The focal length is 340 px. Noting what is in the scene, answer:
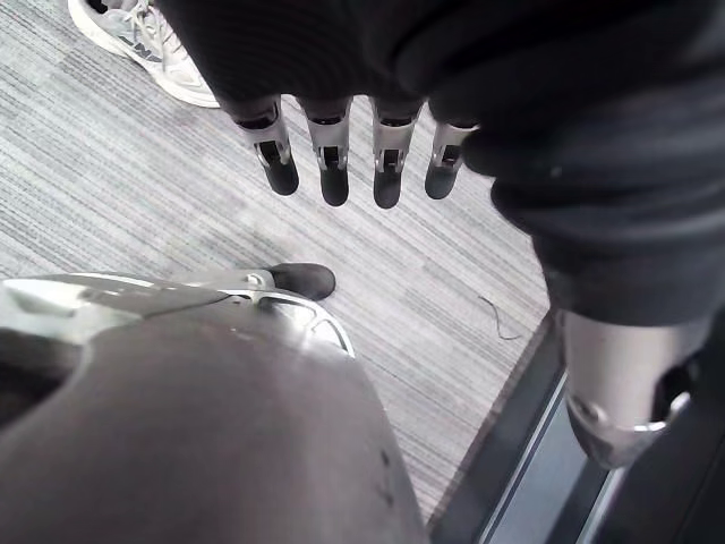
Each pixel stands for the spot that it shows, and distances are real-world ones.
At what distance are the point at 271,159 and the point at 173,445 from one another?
0.12 meters

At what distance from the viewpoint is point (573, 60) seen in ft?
0.15

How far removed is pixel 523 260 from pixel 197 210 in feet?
1.90

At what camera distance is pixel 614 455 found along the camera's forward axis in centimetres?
8.6

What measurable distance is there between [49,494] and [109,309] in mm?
97

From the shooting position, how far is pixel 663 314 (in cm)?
6.3

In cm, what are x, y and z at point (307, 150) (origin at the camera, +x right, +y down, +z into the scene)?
(-11.0, -22.4, 58.3)

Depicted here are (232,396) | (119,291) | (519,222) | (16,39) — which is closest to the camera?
(519,222)

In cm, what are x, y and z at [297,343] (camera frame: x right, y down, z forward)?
(-3.9, 3.2, 17.8)

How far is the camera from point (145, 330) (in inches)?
5.13

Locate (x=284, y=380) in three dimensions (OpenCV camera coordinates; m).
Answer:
(-0.031, 0.035, 0.121)

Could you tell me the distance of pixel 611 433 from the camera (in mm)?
82

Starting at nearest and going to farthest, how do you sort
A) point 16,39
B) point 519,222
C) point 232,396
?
point 519,222
point 232,396
point 16,39

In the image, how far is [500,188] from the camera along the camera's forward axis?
0.07m

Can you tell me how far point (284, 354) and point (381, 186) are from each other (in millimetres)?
99

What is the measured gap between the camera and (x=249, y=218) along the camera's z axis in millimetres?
564

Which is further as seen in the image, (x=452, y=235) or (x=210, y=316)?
(x=452, y=235)

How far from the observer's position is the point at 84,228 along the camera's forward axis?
1.692 ft

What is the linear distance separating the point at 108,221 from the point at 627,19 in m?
0.65

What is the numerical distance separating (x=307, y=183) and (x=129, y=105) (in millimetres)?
288

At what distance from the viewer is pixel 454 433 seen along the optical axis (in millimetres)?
623

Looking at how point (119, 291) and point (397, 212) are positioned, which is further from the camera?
point (397, 212)

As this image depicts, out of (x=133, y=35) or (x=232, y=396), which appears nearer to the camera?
(x=232, y=396)
